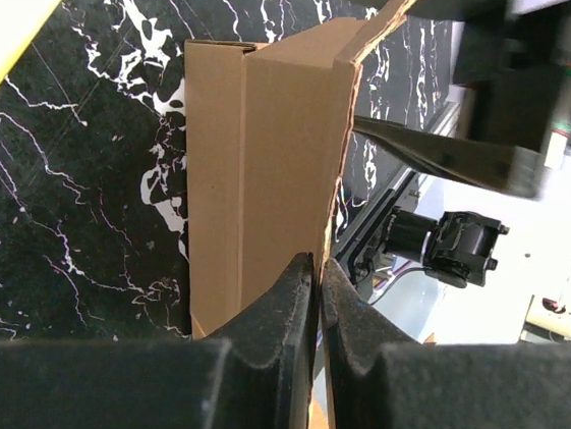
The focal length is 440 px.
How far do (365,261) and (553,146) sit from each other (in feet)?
1.269

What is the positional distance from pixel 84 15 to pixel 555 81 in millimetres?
212

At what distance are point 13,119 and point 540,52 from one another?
239 mm

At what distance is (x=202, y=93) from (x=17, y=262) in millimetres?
121

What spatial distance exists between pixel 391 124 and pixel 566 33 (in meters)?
0.091

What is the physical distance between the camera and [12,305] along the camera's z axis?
0.701 ft

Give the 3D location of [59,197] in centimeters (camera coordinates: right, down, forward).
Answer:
(-10.7, -0.8, 21.8)

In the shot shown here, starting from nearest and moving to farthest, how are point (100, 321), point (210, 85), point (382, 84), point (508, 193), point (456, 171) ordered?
1. point (508, 193)
2. point (456, 171)
3. point (210, 85)
4. point (100, 321)
5. point (382, 84)

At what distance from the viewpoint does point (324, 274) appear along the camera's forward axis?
119 mm

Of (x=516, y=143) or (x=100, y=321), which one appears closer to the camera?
(x=516, y=143)

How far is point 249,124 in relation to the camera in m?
0.211

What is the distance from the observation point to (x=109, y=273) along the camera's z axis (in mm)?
253

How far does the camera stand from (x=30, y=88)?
0.194 meters

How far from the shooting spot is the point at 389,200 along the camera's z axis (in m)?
0.583

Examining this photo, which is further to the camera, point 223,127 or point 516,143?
point 223,127

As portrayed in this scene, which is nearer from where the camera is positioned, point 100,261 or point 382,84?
point 100,261

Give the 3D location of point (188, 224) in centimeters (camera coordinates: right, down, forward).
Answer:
(-6.1, 0.6, 28.6)

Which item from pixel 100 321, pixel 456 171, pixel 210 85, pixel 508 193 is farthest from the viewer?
pixel 100 321

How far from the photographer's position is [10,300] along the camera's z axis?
0.212 metres

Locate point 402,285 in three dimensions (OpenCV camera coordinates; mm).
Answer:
(202, 123, 746)

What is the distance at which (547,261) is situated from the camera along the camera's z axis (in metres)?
0.474

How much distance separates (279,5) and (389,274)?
460 millimetres

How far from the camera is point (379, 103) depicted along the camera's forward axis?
18.84 inches
